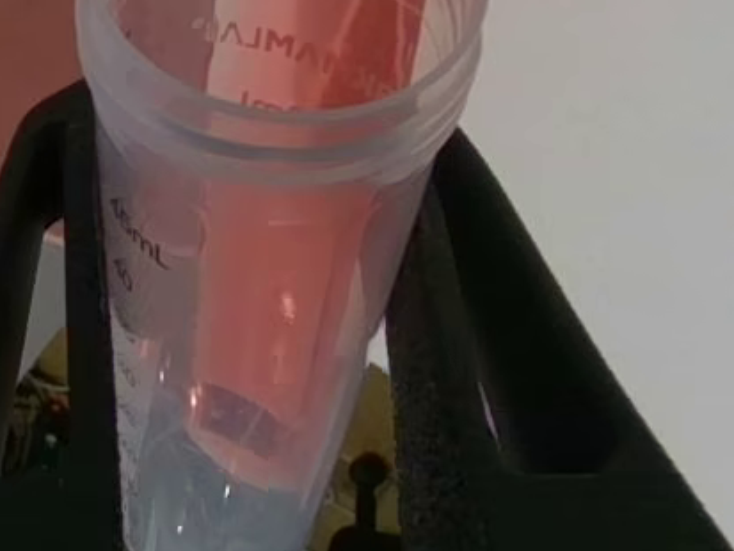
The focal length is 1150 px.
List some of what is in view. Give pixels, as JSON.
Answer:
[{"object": "tube", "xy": [262, 278]}]

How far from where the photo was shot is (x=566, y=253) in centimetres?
31.4

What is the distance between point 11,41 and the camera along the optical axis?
27.5 centimetres

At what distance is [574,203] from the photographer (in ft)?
0.981

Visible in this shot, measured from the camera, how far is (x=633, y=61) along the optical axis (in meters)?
0.259

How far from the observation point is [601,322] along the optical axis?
0.327 metres
